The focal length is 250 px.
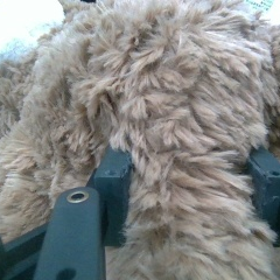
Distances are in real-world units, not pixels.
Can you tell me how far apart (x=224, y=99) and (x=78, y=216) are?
56mm

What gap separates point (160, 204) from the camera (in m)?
0.075

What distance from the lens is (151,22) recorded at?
0.290ft

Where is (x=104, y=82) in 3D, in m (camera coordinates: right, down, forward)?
(-0.012, -0.020, 0.088)

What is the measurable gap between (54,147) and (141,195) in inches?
1.65

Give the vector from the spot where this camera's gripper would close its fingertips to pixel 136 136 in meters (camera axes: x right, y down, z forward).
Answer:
(-0.019, -0.007, -0.028)

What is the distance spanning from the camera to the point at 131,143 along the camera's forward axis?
0.277ft

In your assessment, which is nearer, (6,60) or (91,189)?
(91,189)

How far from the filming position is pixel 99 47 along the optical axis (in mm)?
92

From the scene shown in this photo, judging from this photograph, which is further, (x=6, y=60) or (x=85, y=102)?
(x=6, y=60)

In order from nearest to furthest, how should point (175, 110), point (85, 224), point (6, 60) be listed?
point (85, 224)
point (175, 110)
point (6, 60)

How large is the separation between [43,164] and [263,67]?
0.292 feet

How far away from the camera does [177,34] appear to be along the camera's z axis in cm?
8.5

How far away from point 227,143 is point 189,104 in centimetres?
1.7

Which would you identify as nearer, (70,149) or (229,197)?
(229,197)

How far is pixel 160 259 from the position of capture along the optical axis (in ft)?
0.236

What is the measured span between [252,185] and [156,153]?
0.102ft

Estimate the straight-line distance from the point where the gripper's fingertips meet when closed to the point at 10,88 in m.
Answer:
0.096

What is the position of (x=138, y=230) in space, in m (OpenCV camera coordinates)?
(0.000, 0.027, 0.076)

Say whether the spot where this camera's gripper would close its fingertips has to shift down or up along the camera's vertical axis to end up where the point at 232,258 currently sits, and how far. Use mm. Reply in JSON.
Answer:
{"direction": "down", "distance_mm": 26}

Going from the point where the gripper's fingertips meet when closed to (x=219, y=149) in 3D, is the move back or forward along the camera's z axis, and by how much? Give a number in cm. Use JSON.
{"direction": "back", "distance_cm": 3.1}

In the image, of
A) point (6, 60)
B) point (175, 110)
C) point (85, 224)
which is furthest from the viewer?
point (6, 60)

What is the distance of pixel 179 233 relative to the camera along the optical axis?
0.072 metres

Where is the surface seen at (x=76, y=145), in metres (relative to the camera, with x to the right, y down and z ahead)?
(-0.023, 0.002, 0.095)

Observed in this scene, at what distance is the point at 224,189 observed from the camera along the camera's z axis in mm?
75

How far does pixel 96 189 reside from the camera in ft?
0.245

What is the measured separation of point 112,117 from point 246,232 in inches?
2.16
